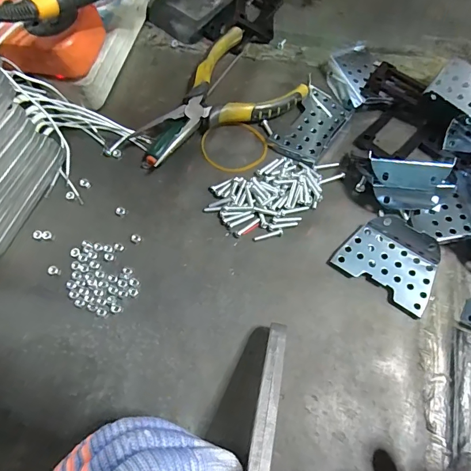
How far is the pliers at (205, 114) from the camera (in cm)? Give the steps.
Edge pixels: (108, 155), (239, 27)
True size parallel to the image plane ≈ 15.9 cm
Size in pixels = sqrt((239 - 108)^2 + (155 - 27)^2) = 183 px
Focal length ≈ 380 px
Depth = focal length * true size / size in pixels = 380 * 15.9 / 183 = 33.0 cm
